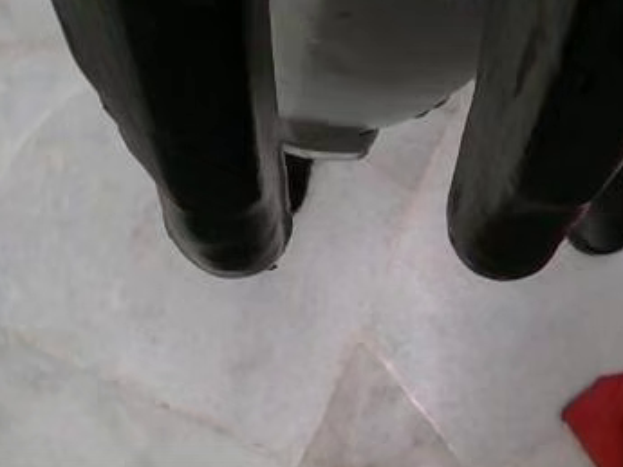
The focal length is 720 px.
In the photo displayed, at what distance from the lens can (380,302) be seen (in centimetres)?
60.9

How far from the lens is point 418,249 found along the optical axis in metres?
0.613

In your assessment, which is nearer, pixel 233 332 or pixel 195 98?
pixel 195 98

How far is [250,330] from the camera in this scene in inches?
23.79

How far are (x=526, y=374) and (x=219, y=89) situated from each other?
597 mm

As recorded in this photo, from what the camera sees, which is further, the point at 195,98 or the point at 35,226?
the point at 35,226

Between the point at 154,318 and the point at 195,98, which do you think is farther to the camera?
the point at 154,318

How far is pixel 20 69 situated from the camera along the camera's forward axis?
0.613m

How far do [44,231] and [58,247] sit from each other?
0.058 feet

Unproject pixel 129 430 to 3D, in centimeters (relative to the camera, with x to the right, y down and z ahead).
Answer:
(-15.3, 16.6, 59.7)

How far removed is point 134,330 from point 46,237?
0.347ft

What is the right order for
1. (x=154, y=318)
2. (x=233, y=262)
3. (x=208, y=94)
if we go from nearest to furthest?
(x=208, y=94)
(x=233, y=262)
(x=154, y=318)

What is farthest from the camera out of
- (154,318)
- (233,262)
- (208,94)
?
(154,318)

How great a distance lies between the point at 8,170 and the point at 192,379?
0.229 m

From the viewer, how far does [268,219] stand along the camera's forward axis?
0.286 feet

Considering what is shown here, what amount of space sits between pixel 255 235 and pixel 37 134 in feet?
1.880

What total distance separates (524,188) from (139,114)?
0.129 ft

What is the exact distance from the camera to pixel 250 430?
60.0cm

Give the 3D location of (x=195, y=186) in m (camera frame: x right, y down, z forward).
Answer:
(-0.012, -0.005, 0.073)

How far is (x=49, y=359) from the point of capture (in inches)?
23.58

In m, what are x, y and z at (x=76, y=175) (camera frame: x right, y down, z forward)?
(-0.193, -0.046, 0.610)

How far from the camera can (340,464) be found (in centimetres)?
60.1

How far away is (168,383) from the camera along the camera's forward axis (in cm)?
60.0
